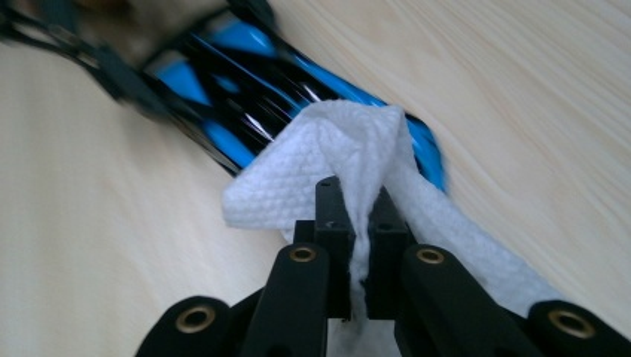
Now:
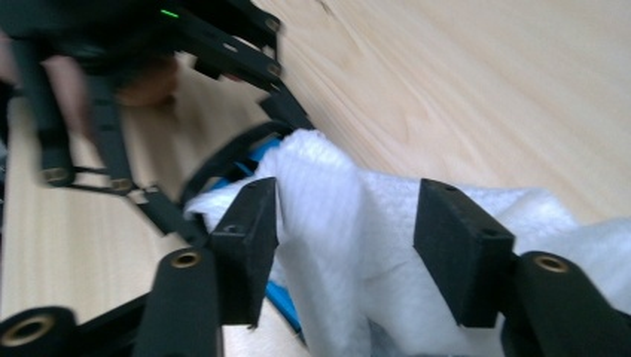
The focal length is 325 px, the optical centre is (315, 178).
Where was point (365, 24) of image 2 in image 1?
out of view
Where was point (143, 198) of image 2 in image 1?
[96, 62]
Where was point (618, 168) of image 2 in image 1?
[572, 57]
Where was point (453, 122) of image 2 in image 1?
[419, 22]
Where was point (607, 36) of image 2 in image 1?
out of view
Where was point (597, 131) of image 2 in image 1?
[556, 27]
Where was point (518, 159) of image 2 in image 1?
[480, 52]
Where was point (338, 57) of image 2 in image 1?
out of view
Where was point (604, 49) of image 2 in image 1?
out of view
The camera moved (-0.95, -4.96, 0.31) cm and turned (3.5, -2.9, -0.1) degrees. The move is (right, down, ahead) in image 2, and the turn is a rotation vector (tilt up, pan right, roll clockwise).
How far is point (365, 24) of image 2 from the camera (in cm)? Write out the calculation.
In image 1: out of view, so can't triangulate
Depth: about 25.8 cm
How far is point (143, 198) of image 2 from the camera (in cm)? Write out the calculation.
In image 1: (96, 62)
Lens distortion: small
Corrected for the turn = (96, 62) rotated by (-3.5, 2.9, 0.1) degrees = (123, 87)
Disparity in y = 87 - 198 = -111 px
Pixels from centre = 87 - 178 = -91 px
Depth = (focal length * move down - pixels from centre * move ahead) / disparity = (325 * (-4.96) - (-91) * 0.31) / (-111) = (-1612 - (-28.21)) / (-111) = -1583.79 / (-111) = 14.3 cm
